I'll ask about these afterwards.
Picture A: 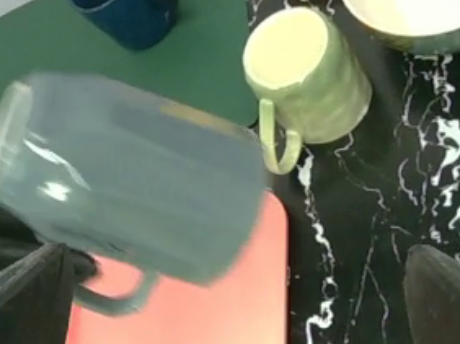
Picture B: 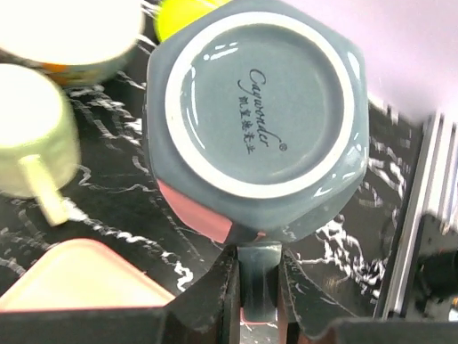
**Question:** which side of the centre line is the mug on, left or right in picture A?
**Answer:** right

